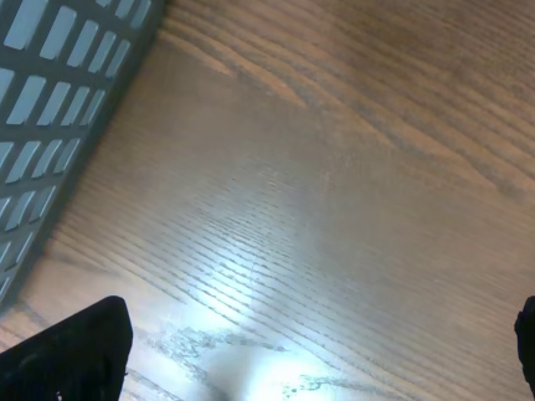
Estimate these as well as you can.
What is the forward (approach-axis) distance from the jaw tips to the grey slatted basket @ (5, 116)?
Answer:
About 109 mm.
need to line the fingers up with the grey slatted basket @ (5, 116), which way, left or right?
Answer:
Looks like left.
